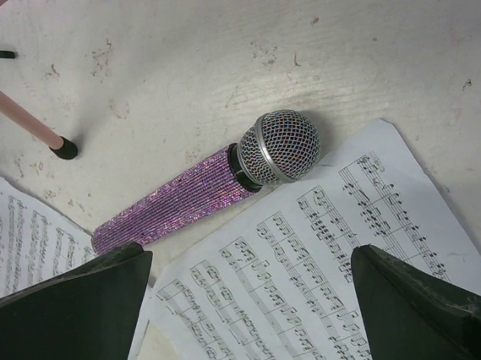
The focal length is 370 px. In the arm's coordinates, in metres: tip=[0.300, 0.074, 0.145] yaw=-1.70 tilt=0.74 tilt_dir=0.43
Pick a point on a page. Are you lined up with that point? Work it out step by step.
Page: pixel (257, 314)
Spot straight below the gripper: (333, 182)
Error right in the picture ≈ -0.061 m
Error up in the picture ≈ -0.126 m
Picture right, in the arm's axes = (cos(yaw), sin(yaw)) = (cos(-1.70), sin(-1.70)) = (-0.129, -0.992)
Picture up, in the arm's axes = (-sin(yaw), cos(yaw)) = (0.992, -0.129)
Move = error right × picture right + error up × picture up = -0.061 × (-0.129, -0.992) + (-0.126) × (0.992, -0.129) = (-0.117, 0.077) m
New position = tip + move = (0.300, 0.074) + (-0.117, 0.077) = (0.183, 0.151) m
Distance to move = √((-0.117)² + 0.077²) = 0.140 m
Lined up (within 0.02 m)? 0.140 ≥ 0.02, so no
